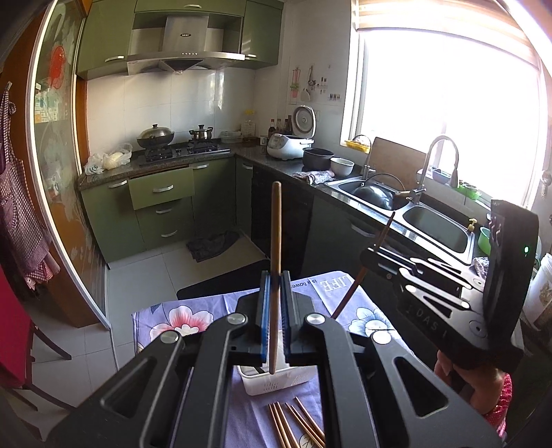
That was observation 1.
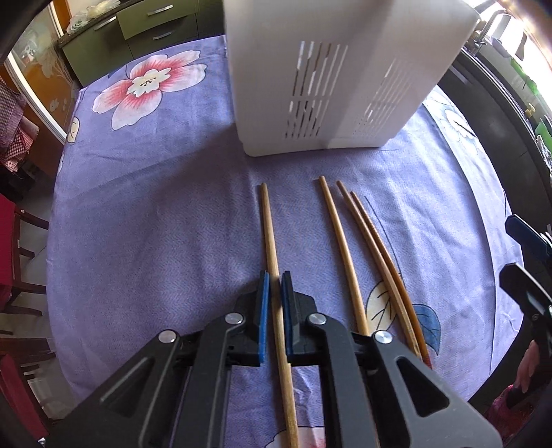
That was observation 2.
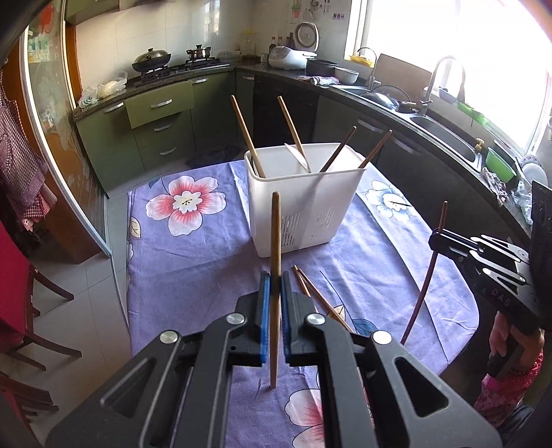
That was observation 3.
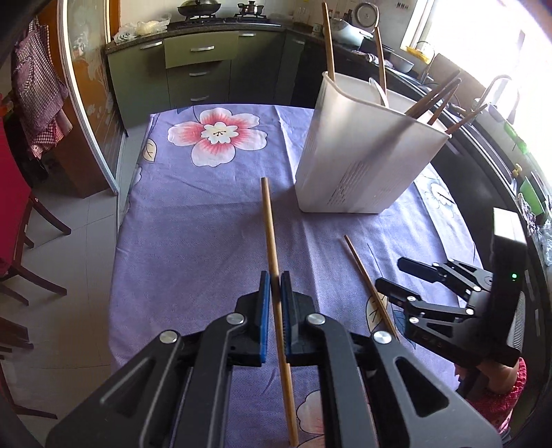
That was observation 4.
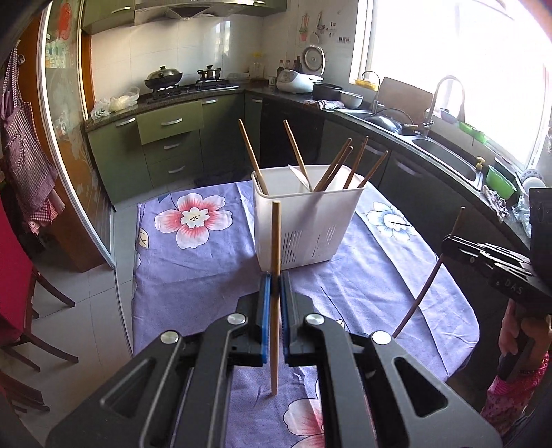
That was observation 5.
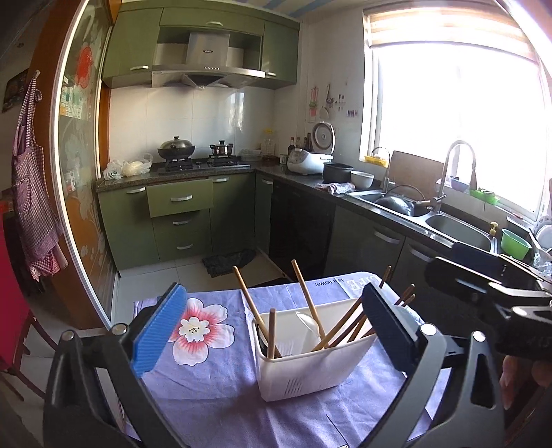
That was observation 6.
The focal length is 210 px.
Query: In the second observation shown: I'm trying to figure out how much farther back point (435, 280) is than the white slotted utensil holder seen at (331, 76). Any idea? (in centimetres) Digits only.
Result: 4.8
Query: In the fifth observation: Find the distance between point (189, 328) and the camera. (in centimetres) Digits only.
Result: 26.2
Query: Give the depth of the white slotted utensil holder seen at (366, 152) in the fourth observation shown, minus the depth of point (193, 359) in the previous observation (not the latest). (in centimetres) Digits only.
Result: 11.1
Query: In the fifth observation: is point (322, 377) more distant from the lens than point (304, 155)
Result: nope
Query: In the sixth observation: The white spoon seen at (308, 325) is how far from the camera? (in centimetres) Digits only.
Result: 22.9
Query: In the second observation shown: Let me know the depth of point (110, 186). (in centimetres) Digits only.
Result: 14.2
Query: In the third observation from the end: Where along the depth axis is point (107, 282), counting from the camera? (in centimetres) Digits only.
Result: 78.6
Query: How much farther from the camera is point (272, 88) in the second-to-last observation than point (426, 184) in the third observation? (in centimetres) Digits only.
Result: 82.4
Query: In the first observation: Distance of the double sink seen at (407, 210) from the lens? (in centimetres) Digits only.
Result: 89.5
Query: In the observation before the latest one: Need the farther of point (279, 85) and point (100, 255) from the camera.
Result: point (279, 85)
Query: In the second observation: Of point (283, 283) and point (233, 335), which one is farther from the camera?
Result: point (283, 283)
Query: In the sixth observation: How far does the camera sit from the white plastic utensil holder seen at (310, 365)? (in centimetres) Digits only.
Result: 19.1
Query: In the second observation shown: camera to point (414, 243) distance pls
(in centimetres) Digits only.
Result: 14.5
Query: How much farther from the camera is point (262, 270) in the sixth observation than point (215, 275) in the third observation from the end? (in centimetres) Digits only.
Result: 155.7
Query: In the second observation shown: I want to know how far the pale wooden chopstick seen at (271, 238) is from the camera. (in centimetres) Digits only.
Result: 13.5
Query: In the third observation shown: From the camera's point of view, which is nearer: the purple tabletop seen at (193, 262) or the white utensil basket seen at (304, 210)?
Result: white utensil basket
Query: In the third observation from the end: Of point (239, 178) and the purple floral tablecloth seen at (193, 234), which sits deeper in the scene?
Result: point (239, 178)
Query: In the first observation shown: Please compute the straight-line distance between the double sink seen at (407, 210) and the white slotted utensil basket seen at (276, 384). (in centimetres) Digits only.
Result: 96.0
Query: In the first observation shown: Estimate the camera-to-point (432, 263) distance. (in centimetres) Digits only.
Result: 15.9
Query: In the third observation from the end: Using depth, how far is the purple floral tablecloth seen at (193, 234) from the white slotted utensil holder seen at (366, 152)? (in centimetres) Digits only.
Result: 19.8
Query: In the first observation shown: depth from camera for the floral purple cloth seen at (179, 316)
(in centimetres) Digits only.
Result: 45.4
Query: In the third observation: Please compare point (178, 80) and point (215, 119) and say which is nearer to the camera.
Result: point (178, 80)
